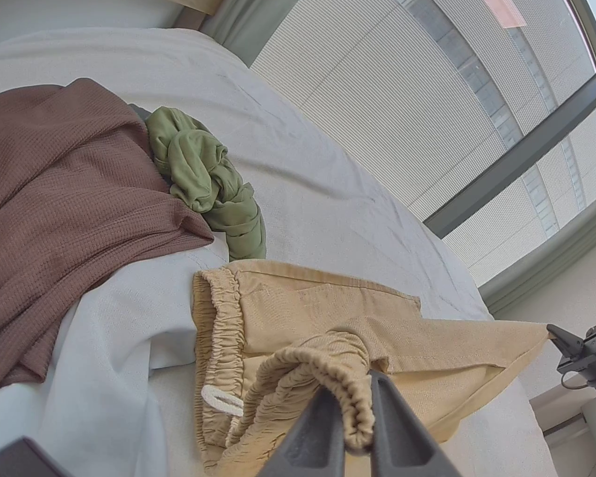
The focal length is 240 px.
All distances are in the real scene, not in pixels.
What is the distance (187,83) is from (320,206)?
0.40m

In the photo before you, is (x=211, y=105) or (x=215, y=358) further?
(x=211, y=105)

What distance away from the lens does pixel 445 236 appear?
1316 millimetres

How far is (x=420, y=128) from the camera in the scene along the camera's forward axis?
1.08 meters

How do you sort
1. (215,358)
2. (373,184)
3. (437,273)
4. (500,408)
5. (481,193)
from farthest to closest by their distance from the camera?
(481,193)
(373,184)
(437,273)
(500,408)
(215,358)

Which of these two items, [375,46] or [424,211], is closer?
[375,46]

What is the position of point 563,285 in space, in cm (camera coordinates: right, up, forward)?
(203.1, -35.5, 114.1)

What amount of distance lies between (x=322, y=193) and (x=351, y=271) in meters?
0.21

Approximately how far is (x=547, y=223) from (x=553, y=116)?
0.79 meters

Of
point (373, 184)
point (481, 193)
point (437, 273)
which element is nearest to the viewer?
point (437, 273)

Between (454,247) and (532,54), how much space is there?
1.28 meters

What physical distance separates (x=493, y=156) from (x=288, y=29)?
1.30 metres

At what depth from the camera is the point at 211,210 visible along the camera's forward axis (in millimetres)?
242

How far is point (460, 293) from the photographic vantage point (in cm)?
81.8

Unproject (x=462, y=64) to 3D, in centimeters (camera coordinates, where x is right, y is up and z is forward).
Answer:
(75.8, 88.4, 86.0)

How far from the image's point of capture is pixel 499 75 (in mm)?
840

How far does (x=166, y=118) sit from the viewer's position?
0.23 m

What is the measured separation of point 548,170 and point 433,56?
1.03m

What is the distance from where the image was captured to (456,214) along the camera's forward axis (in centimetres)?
122.5

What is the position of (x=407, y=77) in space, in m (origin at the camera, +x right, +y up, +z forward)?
(0.484, 0.780, 0.948)

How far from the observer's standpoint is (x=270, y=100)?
765 mm

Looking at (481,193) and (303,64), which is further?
(481,193)

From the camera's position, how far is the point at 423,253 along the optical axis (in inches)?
32.22
